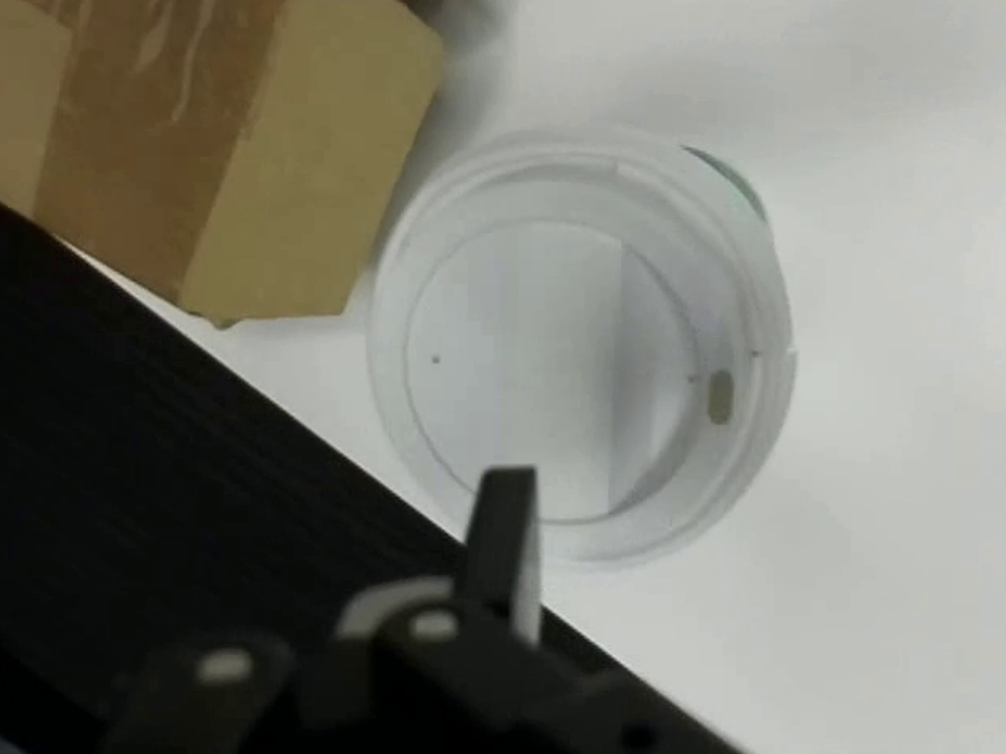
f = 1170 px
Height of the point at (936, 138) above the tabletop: 0 in
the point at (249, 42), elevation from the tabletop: 2 in
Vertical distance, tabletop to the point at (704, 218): 4 in
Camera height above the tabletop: 13 in
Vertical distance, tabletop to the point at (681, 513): 5 in
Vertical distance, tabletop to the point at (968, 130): 0 in
